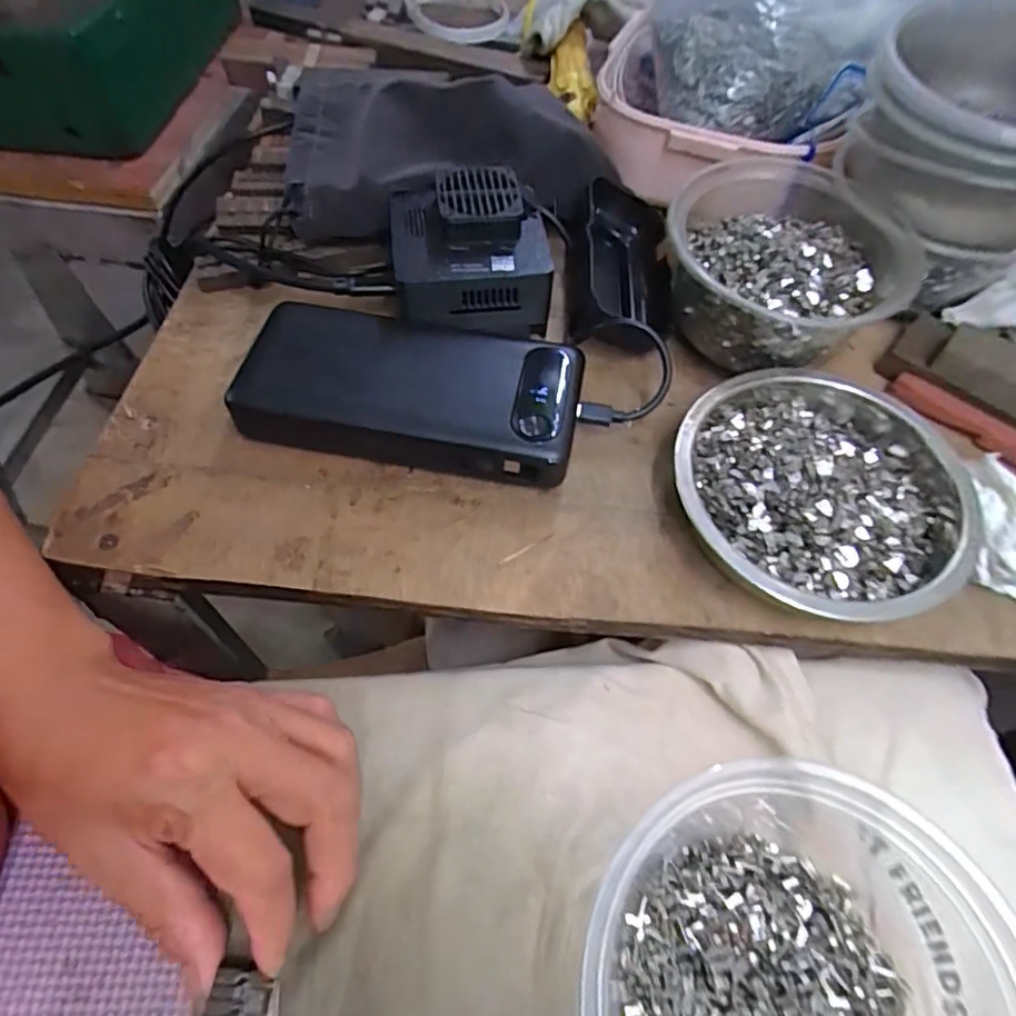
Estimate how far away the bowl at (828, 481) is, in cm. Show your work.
Opposite edges: (677, 495), (977, 495)
True span ≈ 13.1 cm
Apparent span = 977 - 677 = 300 px
Focal length ≈ 640 px
Distance from the camera = focal length * true span / apparent span = 640 * 13.1 / 300 = 27.9 cm
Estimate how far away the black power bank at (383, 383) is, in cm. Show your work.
Opposite edges: (237, 370), (575, 426)
True span ≈ 15.9 cm
Apparent span = sqrt((575 - 237)^2 + (426 - 370)^2) = 343 px
Distance from the camera = focal length * true span / apparent span = 640 * 15.9 / 343 = 29.7 cm
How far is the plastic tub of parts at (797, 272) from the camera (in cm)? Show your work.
Opposite edges: (668, 263), (928, 263)
True span ≈ 13.0 cm
Apparent span = 928 - 668 = 260 px
Distance from the camera = focal length * true span / apparent span = 640 * 13.0 / 260 = 32.0 cm
